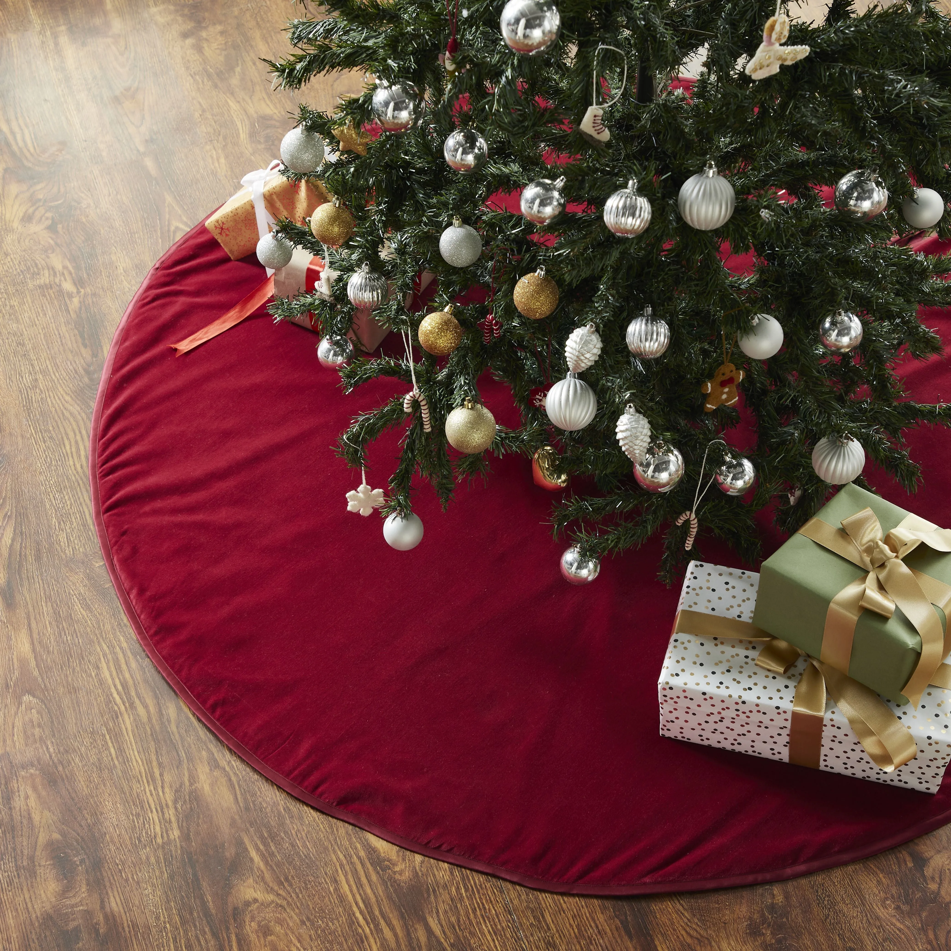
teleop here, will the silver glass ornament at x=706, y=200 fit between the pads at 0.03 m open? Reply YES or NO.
NO.
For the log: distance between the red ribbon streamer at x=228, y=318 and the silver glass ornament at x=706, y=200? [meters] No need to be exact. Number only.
1.1
